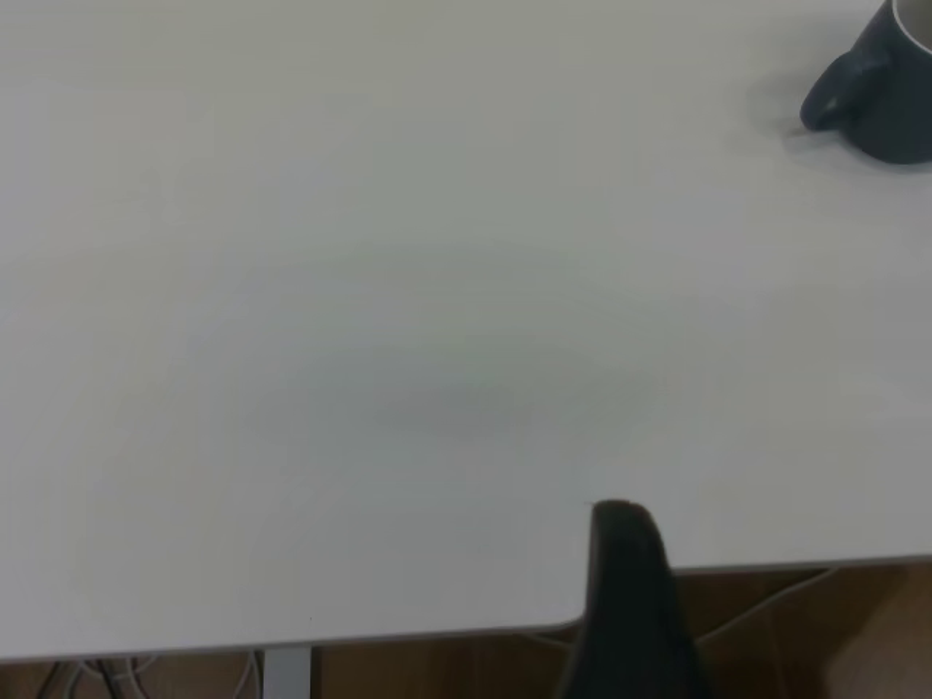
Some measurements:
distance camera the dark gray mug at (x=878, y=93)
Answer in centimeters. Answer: 52.2
